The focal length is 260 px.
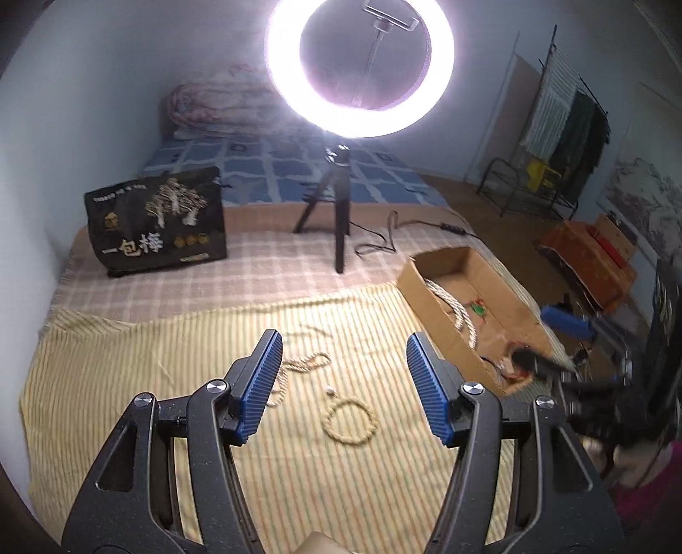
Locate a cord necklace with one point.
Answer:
(299, 367)

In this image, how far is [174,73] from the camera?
68.9 cm

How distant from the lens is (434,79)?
0.974 feet

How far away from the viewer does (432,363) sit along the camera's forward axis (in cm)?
8.7

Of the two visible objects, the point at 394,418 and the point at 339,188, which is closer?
the point at 394,418

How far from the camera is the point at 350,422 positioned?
0.857ft

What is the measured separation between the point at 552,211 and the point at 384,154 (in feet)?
8.83

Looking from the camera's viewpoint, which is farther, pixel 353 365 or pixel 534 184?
pixel 534 184

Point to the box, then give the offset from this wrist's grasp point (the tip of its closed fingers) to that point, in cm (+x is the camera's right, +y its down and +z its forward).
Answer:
(451, 264), offset (20.6, -4.5, 33.7)

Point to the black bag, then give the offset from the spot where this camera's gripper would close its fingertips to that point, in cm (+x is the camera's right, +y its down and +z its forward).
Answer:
[157, 222], offset (-27.7, -10.6, 19.0)

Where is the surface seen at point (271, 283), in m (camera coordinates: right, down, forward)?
(-0.108, 0.022, 0.389)

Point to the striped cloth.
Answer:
(128, 383)

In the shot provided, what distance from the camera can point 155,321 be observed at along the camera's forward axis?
28.8 centimetres

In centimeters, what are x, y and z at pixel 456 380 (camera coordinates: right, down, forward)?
(3.9, 3.8, 7.8)

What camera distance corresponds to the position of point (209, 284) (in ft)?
1.18

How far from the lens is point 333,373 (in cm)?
30.4

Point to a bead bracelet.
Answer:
(349, 420)

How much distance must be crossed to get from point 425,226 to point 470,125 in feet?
5.59

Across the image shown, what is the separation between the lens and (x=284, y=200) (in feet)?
1.98

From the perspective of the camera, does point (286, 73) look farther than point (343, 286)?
No

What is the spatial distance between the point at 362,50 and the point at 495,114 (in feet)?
6.92

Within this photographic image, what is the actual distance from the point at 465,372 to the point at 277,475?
265mm
